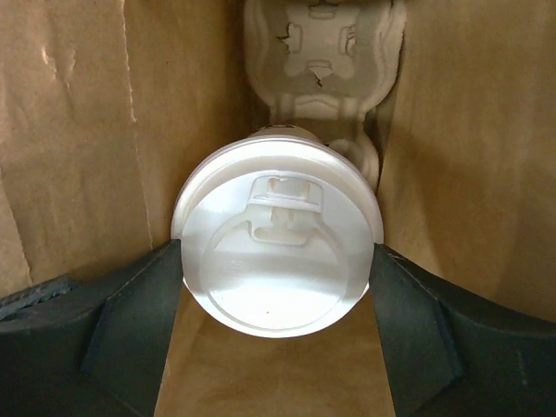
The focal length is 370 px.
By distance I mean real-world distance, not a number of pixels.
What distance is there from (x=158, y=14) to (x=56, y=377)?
0.336 ft

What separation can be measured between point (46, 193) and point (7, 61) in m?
0.03

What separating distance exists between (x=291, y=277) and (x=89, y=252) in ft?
0.23

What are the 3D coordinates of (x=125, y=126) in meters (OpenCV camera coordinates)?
(-0.044, -0.024, 0.106)

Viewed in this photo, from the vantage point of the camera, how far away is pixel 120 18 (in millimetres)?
94

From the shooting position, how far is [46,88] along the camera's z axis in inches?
3.25

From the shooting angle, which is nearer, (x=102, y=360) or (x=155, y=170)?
(x=102, y=360)

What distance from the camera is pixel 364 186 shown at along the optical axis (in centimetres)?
13.4

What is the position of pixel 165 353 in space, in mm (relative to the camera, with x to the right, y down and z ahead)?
(-38, 49, 125)

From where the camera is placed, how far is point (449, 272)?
14.2 cm

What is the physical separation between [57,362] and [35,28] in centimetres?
6.9

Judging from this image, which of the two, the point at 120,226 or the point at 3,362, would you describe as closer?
the point at 3,362

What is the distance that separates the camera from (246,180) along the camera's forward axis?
0.416ft

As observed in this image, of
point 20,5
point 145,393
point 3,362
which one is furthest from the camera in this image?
point 145,393

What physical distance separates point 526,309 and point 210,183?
0.10m

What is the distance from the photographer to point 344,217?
130 mm

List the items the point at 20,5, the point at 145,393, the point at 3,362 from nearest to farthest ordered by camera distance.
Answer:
1. the point at 3,362
2. the point at 20,5
3. the point at 145,393

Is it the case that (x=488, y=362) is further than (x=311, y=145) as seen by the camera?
No

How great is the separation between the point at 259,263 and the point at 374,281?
0.04 m

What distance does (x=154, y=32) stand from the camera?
0.11 meters

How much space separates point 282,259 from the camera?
139 mm

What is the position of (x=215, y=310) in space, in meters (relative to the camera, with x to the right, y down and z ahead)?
(-0.026, 0.042, 0.151)

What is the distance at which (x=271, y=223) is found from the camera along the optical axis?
0.441 ft
